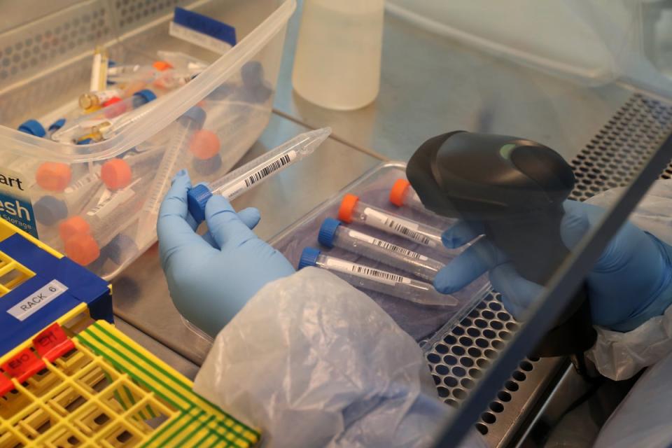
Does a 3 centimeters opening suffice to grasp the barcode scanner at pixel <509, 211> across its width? No
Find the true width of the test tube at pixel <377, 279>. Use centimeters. 1.6 centimeters
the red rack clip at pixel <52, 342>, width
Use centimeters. 2.0 centimeters
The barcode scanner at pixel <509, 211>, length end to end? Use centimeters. 16.5 centimeters
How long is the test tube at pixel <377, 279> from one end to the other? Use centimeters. 12.5 centimeters
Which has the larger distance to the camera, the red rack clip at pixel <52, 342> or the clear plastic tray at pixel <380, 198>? The clear plastic tray
